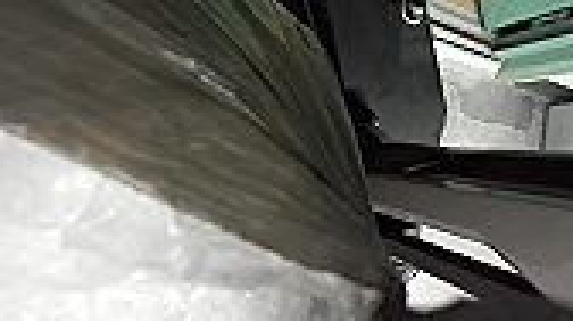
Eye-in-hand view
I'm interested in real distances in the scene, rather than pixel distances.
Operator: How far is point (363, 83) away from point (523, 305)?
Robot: 389 mm
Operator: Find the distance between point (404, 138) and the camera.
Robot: 533 mm
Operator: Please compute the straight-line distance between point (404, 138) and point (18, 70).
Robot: 522 mm
